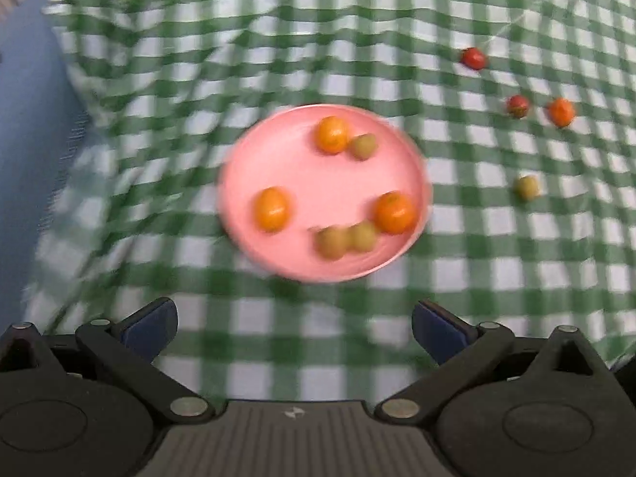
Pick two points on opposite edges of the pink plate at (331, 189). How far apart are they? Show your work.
True size ≈ 20.1 cm
Opposite edges: (218, 193), (430, 193)
Apparent size = 430 - 218 = 212 px
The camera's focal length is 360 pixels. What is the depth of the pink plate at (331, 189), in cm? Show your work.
Distance = focal length × true size / apparent size = 360 × 20.1 / 212 = 34.1 cm
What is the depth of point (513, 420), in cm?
4.8
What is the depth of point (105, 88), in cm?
40.5
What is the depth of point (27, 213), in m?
0.285
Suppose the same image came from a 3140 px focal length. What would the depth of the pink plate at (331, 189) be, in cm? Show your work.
Distance = focal length × true size / apparent size = 3140 × 20.1 / 212 = 297.7 cm
